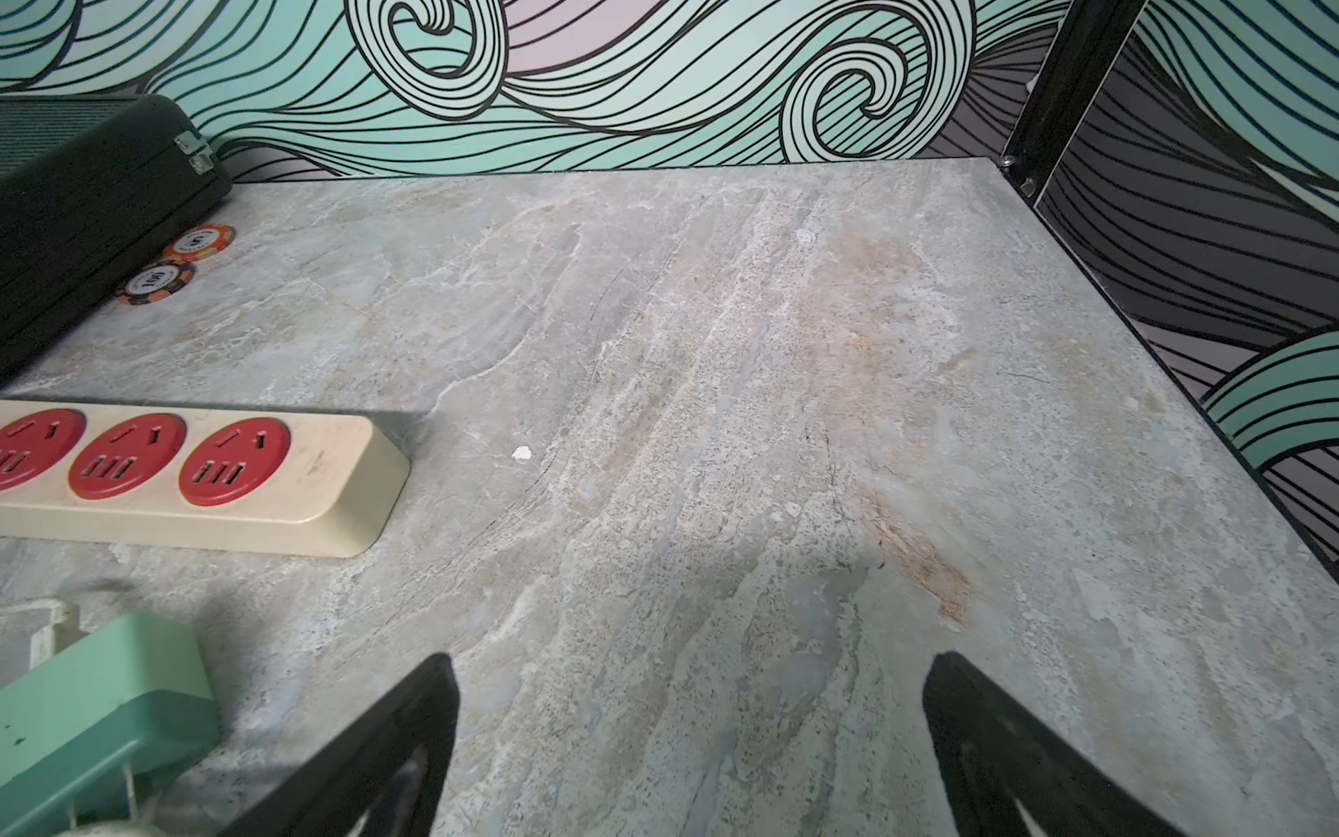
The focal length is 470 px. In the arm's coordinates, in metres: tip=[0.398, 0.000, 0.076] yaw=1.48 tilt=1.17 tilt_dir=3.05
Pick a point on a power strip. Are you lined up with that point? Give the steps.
Power strip: at (286, 483)
Going straight down, the gripper lands at: (682, 742)
Gap right in the image ≈ -0.150 m
Gap up in the image ≈ 0.073 m
Image right, in the arm's axes = (cos(yaw), sin(yaw)) = (cos(1.48), sin(1.48)) = (0.091, 0.996)
Image up, in the arm's axes = (-sin(yaw), cos(yaw)) = (-0.996, 0.091)
Move = gap right · image right + gap up · image up = -0.150 · (0.091, 0.996) + 0.073 · (-0.996, 0.091) = (-0.086, -0.143) m
Goal = tip + move = (0.398, 0.000) + (-0.086, -0.143) = (0.312, -0.143) m
Distance to move = √((-0.086)² + (-0.143)²) = 0.167 m
Lined up (within 0.02 m)? 0.167 ≥ 0.02, so no
